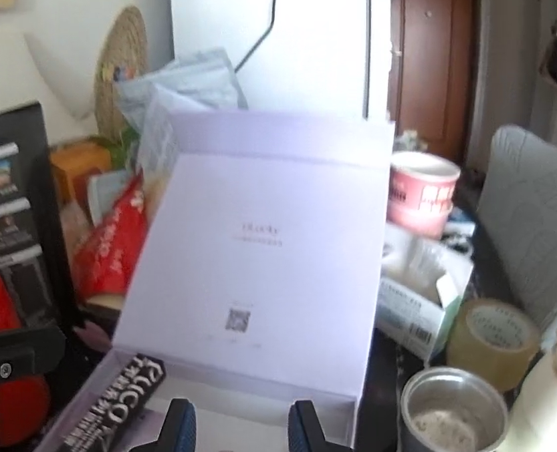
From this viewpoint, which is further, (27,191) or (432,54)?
(432,54)

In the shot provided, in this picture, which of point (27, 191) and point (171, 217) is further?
point (171, 217)

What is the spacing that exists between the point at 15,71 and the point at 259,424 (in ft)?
1.951

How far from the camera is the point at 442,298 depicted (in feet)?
1.260

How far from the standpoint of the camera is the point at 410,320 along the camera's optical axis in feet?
1.355

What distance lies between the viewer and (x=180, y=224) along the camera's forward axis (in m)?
0.391

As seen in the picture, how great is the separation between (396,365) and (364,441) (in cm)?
10.8

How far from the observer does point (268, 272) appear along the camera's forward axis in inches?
13.94

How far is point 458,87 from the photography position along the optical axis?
3383mm

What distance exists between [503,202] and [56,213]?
0.735 metres

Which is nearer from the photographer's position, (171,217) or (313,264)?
(313,264)

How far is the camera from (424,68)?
3.402m

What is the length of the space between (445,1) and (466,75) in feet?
2.294

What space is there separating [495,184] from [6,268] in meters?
0.817

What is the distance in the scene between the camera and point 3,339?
0.367ft

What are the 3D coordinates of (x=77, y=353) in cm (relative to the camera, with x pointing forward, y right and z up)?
(40.3, -22.4, -13.6)

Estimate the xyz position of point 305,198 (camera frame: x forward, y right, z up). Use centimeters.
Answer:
(38.9, 2.5, 2.6)

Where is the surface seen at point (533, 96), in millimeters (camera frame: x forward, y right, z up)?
(2383, 1764, 980)

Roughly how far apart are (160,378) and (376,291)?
0.629 feet

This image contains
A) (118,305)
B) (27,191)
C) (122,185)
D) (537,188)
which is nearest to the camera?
(27,191)

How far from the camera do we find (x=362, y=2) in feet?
2.693

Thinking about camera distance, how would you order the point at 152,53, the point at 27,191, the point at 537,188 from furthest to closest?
the point at 152,53 > the point at 537,188 > the point at 27,191

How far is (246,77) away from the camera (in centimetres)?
92.5
